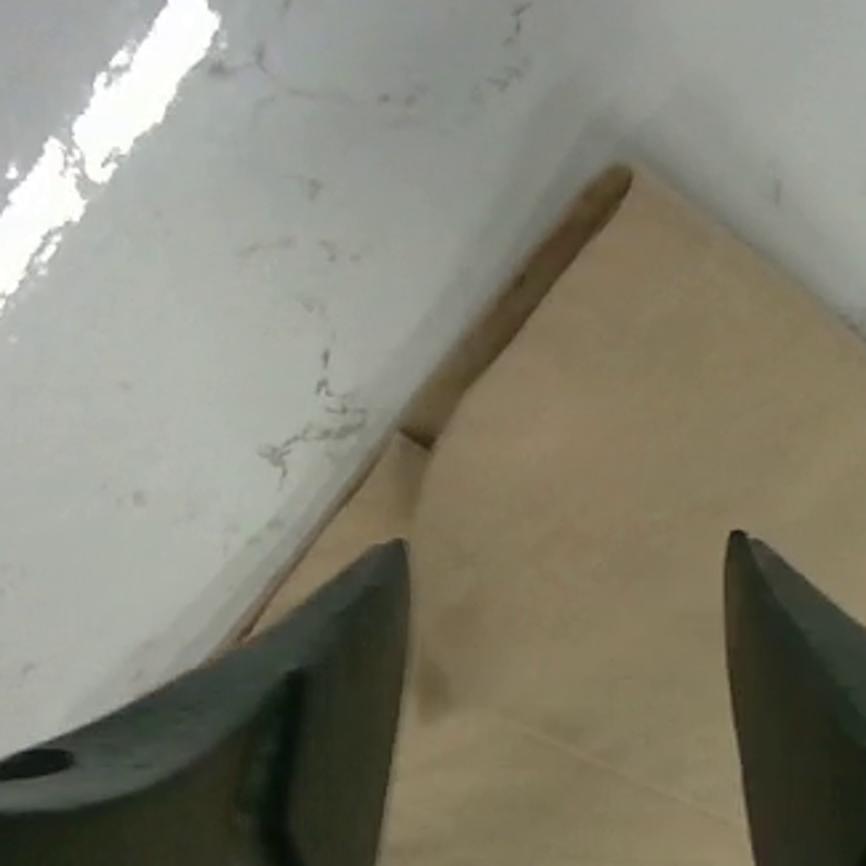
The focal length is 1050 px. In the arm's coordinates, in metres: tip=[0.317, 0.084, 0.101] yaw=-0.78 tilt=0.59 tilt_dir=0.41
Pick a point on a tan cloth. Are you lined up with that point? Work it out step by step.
Tan cloth: pixel (675, 401)
Spot straight below the gripper: (469, 392)
Gap right in the picture ≈ 0.048 m
Gap up in the picture ≈ -0.006 m
Picture right, in the arm's axes = (cos(yaw), sin(yaw)) = (cos(-0.78), sin(-0.78)) = (0.711, -0.703)
Picture up, in the arm's axes = (-sin(yaw), cos(yaw)) = (0.703, 0.711)
Move = gap right × picture right + gap up × picture up = 0.048 × (0.711, -0.703) + (-0.006) × (0.703, 0.711) = (0.030, -0.038) m
Target = tip + move = (0.317, 0.084) + (0.030, -0.038) = (0.347, 0.046) m
Distance to move = √(0.030² + (-0.038)²) = 0.048 m
Lined up (within 0.02 m)? 0.048 ≥ 0.02, so no
